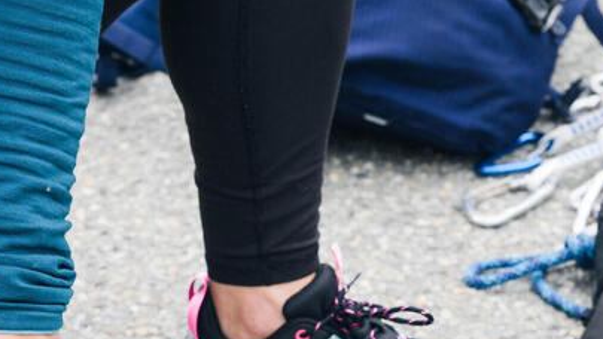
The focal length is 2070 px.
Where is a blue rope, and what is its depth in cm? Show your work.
Position in the image: (538, 271)
Opposite edges: (463, 278), (593, 263)
Span in pixels = sqrt((593 - 463)^2 + (278 - 263)^2) = 131 px
Physical span ≈ 11.1 cm
Depth = focal length * physical span / span in pixels = 2070 * 11.1 / 131 = 175.4 cm
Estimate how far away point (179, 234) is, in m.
1.85
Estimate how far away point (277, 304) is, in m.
1.50
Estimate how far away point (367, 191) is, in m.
1.91
